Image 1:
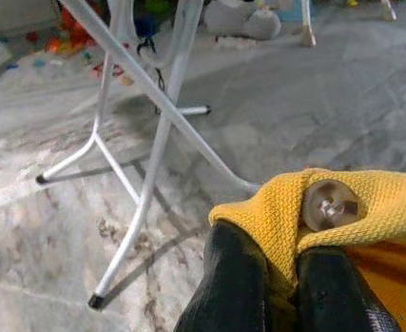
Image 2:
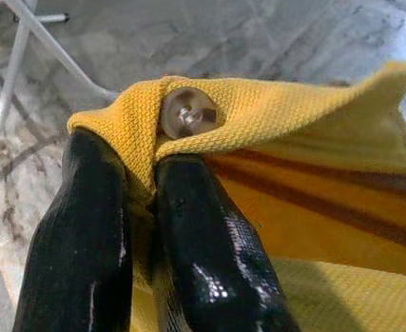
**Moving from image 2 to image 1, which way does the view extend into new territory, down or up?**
up

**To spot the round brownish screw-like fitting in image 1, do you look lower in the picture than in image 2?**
yes

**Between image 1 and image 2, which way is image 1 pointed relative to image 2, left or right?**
left

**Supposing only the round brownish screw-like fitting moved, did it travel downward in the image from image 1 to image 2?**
no

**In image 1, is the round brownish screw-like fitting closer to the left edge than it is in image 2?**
no

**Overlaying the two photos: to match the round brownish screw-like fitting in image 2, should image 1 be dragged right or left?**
left

